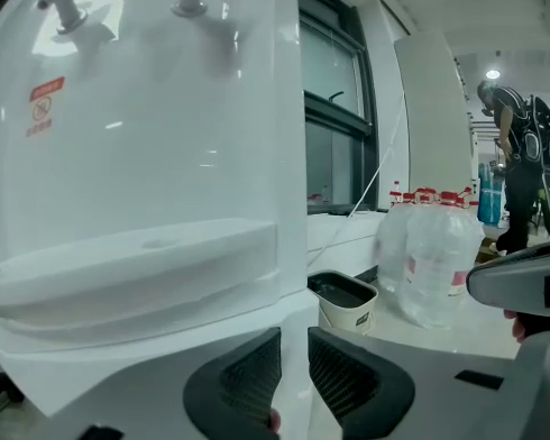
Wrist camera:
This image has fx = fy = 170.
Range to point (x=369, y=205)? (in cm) 123.3 cm or so.
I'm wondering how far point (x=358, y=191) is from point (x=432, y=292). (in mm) It's about 1026 mm.
